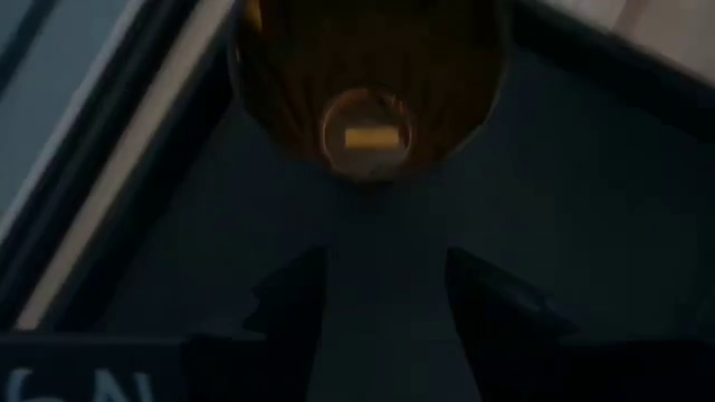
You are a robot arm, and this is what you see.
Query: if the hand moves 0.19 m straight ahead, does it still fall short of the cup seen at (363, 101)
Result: No.
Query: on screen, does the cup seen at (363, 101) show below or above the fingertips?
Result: Above.
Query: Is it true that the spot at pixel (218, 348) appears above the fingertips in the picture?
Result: No.
